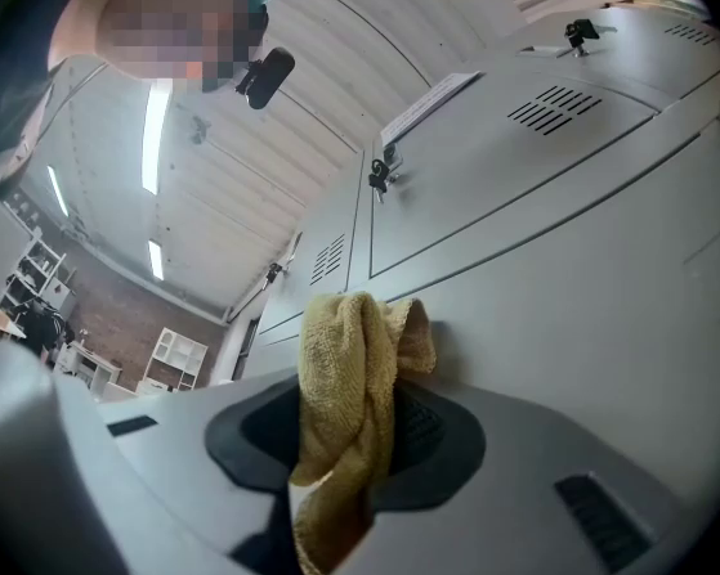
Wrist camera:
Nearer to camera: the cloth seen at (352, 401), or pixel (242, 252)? cloth seen at (352, 401)
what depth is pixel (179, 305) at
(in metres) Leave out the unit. 3.26
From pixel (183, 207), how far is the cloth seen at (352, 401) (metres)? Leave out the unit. 2.82
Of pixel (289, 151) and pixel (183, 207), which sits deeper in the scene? pixel (183, 207)
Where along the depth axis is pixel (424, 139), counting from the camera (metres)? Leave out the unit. 0.21
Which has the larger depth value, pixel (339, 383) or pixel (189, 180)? pixel (189, 180)
